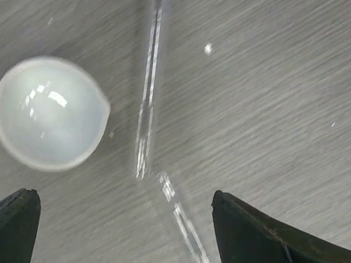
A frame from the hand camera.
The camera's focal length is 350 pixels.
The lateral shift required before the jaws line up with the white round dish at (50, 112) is 4.6 cm left.
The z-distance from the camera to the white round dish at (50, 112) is 21.1 cm.
